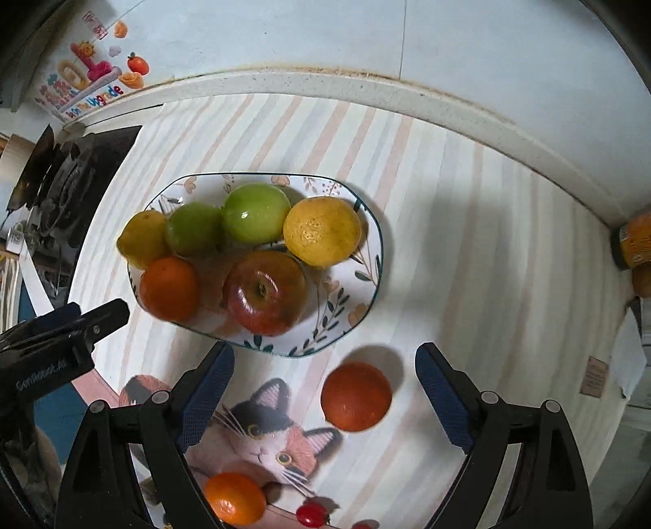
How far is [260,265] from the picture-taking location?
0.558 feet

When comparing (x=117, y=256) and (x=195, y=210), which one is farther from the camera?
(x=117, y=256)

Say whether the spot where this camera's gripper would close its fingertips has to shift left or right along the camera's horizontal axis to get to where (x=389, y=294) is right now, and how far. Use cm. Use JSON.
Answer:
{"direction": "right", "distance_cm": 5.7}

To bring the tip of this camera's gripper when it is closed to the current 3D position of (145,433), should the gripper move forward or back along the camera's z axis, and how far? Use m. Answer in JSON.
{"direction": "back", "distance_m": 0.079}

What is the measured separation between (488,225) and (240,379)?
292mm

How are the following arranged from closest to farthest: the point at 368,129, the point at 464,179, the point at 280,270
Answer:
the point at 280,270 → the point at 464,179 → the point at 368,129

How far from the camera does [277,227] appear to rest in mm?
196

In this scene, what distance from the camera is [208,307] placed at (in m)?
0.222

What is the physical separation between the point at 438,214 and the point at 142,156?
0.446 metres

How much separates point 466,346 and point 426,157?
201 mm

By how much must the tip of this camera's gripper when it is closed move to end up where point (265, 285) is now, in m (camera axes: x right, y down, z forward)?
(-0.041, -0.031, 0.037)

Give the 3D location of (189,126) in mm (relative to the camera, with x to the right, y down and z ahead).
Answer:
(-208, -233, 297)

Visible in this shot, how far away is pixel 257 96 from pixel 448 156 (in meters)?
0.273

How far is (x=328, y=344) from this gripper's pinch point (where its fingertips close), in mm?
58

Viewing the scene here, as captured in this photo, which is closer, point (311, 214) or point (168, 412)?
point (168, 412)

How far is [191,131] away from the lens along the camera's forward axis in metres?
0.293

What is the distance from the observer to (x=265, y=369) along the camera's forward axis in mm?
217

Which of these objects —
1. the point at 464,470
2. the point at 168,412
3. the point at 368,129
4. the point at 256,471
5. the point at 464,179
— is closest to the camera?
the point at 464,470

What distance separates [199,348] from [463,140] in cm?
38.0

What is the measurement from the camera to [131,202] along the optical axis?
0.284 meters

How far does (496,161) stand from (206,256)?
34.9cm

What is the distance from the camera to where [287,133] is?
26.6cm

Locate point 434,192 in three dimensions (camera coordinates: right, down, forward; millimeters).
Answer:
(113, -86, 230)

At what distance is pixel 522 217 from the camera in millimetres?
212

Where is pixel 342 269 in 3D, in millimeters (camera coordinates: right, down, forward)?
(16, -6, 215)

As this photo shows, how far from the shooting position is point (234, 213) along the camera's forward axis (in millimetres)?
190

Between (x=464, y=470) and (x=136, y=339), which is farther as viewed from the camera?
(x=136, y=339)
